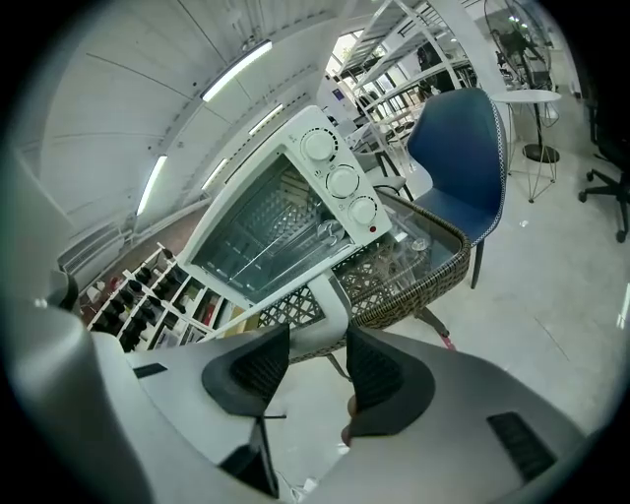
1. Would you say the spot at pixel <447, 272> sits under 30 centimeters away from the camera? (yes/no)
Yes
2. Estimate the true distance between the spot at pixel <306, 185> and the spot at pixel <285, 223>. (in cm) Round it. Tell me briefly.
I'd say 20 centimeters.
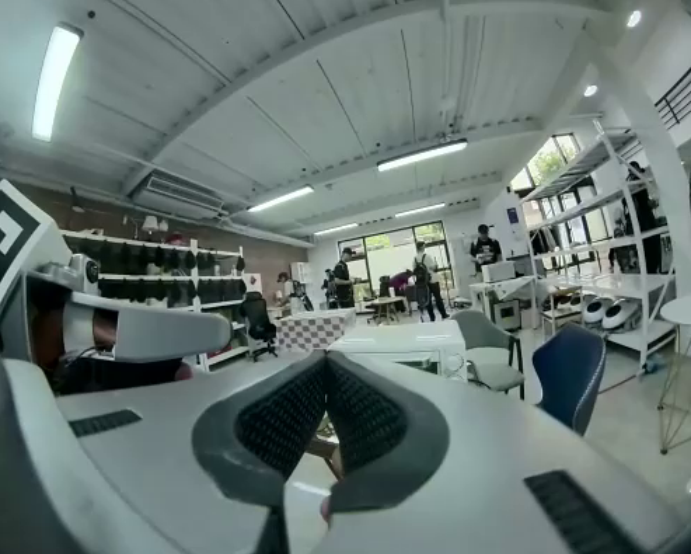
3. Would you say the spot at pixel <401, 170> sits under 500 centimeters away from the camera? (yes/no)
Yes
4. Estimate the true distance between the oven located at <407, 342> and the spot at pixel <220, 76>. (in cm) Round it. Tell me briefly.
I'd say 228 centimeters.
